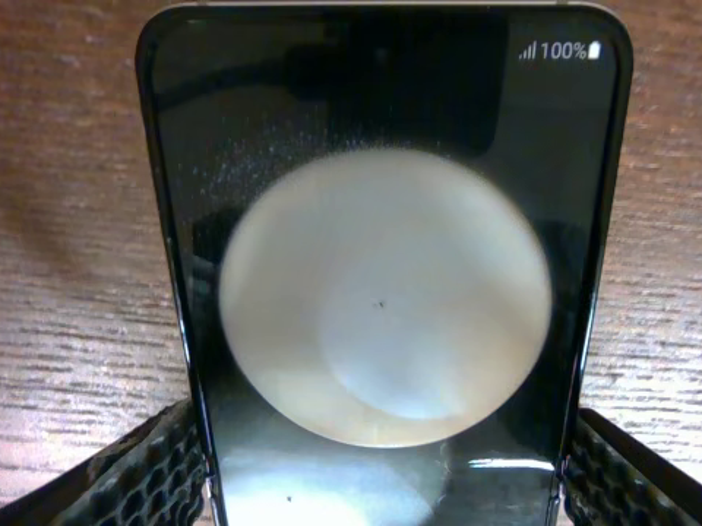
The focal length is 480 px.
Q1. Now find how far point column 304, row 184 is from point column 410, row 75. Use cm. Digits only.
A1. 2.2

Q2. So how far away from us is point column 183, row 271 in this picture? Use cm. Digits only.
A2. 8.0

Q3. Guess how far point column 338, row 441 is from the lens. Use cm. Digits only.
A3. 8.8

